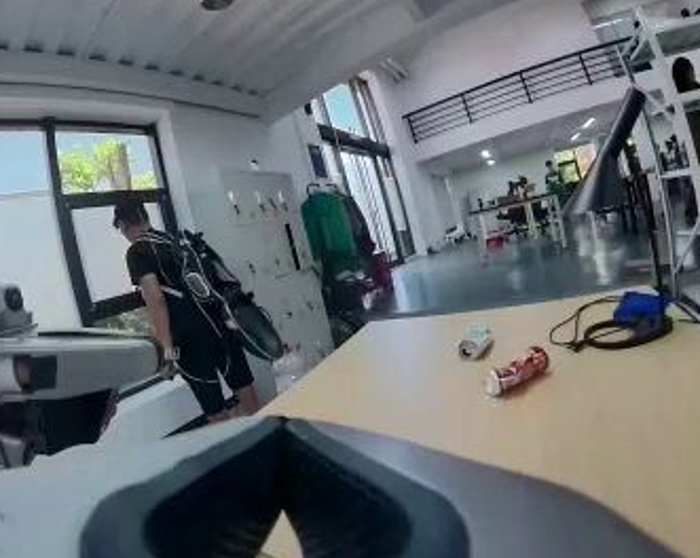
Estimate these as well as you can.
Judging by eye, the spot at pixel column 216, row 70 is 2.20m from the camera.
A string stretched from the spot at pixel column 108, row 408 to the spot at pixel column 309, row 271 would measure 2.53m.
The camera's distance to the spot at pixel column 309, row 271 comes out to 2.67m.
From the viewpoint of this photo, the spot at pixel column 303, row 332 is 2.50m away.
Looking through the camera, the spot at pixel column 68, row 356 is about 0.13m away.
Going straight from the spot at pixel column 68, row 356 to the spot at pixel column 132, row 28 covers 2.34m.
